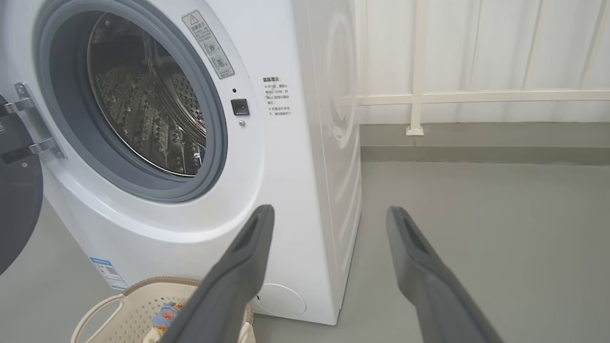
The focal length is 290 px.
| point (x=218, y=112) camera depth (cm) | 42 |
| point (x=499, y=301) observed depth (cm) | 57 |
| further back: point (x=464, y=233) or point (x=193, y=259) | point (x=464, y=233) |
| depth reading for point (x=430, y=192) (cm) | 97 |
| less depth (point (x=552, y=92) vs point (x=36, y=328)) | point (x=36, y=328) |
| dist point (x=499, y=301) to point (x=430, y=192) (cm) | 45 |
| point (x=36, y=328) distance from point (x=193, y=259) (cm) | 51 |
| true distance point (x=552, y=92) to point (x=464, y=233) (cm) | 74 |
